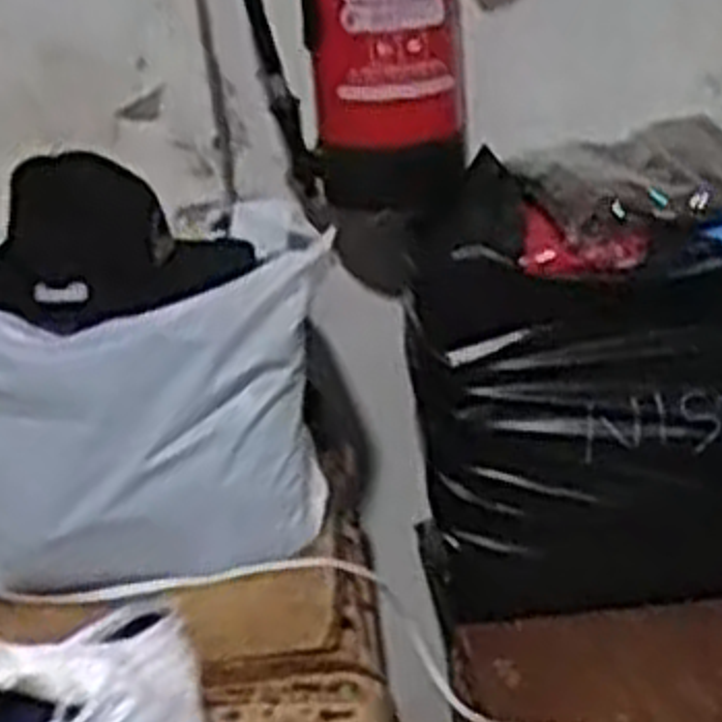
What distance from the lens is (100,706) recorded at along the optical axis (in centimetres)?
85.1

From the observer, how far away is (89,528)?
53.24 inches

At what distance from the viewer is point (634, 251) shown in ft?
4.87

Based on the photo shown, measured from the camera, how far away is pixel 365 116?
64.48 inches

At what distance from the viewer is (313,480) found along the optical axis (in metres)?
1.39

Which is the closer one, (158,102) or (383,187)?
(158,102)

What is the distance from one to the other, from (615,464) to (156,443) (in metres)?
0.51

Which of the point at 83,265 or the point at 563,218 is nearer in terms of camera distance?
the point at 83,265

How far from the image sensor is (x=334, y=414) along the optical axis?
1.77 m

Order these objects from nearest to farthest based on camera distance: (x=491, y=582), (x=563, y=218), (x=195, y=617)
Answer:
1. (x=195, y=617)
2. (x=563, y=218)
3. (x=491, y=582)

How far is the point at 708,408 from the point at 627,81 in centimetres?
42.9

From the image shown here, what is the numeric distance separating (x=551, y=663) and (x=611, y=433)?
26.3 cm

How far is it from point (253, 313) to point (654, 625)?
597mm

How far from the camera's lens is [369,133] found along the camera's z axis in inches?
64.88

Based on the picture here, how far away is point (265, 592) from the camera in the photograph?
1.37m

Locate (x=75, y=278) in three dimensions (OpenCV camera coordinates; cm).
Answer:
(-25.3, -7.3, 134.8)

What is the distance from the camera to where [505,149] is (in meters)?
1.70

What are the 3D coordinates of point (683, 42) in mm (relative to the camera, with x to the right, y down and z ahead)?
(382, -378, 1723)

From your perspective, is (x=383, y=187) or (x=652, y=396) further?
(x=383, y=187)

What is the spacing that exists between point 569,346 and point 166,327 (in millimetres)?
436

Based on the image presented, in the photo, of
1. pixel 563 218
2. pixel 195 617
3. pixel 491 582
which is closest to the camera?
pixel 195 617

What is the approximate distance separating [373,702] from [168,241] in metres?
0.47

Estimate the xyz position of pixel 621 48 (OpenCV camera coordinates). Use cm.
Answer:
(30.4, -36.5, 170.4)
